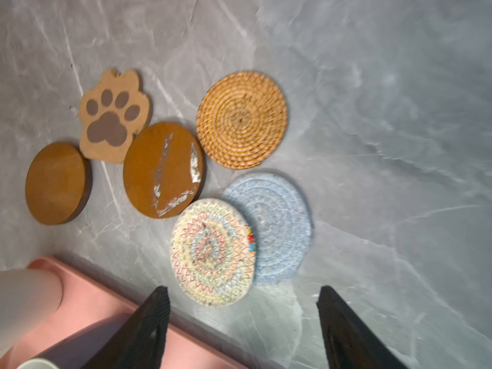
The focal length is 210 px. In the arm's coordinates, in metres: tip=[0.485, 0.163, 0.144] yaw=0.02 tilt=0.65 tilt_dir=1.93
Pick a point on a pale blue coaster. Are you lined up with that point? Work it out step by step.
Pale blue coaster: at (269, 203)
Spot straight below the gripper: (275, 247)
Gap right in the image ≈ -0.004 m
Gap up in the image ≈ 0.043 m
Image right, in the arm's axes = (cos(yaw), sin(yaw)) = (cos(0.02), sin(0.02)) = (1.000, 0.020)
Image up, in the arm's axes = (-sin(yaw), cos(yaw)) = (-0.020, 1.000)
Move = gap right × image right + gap up × image up = -0.004 × (1.000, 0.020) + 0.043 × (-0.020, 1.000) = (-0.005, 0.043) m
Target = tip + move = (0.485, 0.163) + (-0.005, 0.043) = (0.480, 0.206) m
Length of the move = √((-0.005)² + 0.043²) = 0.043 m
Lined up (within 0.02 m)? 0.043 ≥ 0.02, so no
